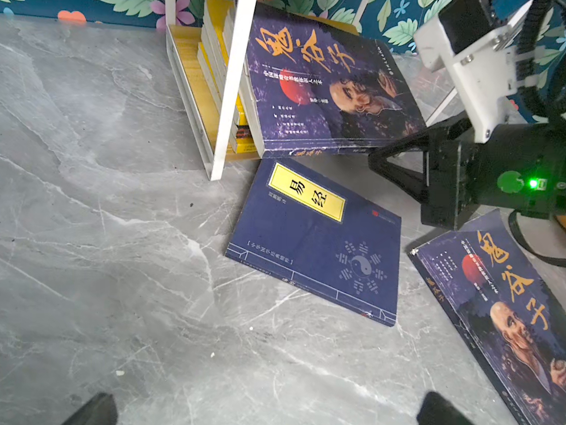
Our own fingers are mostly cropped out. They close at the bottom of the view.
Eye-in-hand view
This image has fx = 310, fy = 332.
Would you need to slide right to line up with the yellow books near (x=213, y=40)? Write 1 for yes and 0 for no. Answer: 0
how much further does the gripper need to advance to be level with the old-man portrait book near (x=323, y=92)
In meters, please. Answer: roughly 0.281 meters
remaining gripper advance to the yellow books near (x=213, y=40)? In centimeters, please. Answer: roughly 31.4 centimeters
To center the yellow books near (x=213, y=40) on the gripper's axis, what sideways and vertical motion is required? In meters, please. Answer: 0.053 meters to the left, then 0.112 meters up
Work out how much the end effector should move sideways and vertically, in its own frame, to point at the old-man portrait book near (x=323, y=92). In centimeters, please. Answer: 6.0 centimeters to the right, then 6.7 centimeters up
